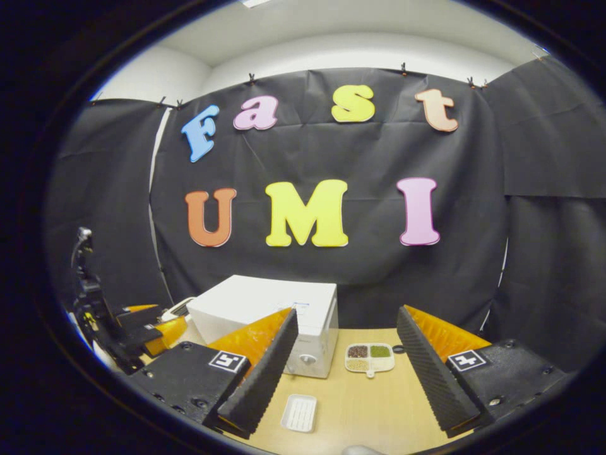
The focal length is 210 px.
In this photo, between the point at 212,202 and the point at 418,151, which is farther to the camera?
the point at 212,202

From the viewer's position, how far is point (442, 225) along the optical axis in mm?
699

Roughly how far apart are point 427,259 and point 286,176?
2.431 ft

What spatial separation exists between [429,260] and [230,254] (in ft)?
3.050

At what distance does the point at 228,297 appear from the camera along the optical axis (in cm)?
59.8

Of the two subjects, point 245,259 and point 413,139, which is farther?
point 245,259

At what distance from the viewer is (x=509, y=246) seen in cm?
52.8

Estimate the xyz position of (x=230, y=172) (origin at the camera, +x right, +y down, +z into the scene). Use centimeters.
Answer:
(-35.8, -29.8, 90.2)

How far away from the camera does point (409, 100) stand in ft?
2.205

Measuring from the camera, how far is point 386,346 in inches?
22.41

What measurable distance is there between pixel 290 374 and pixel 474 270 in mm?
901

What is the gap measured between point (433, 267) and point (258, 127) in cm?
109.3

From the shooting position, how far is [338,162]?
2.675 ft

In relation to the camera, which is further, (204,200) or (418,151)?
(204,200)

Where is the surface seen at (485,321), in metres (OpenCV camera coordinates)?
(0.946, 0.585, 0.626)

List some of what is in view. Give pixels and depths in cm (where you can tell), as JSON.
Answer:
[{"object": "divided food plate", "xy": [369, 357], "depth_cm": 52.4}, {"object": "small ribbed white tray", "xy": [300, 412]}, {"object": "microwave", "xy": [273, 306], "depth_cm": 54.7}, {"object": "black ring", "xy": [398, 349]}]

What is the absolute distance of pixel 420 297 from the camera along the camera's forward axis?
0.755 meters

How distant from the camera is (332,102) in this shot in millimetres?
778
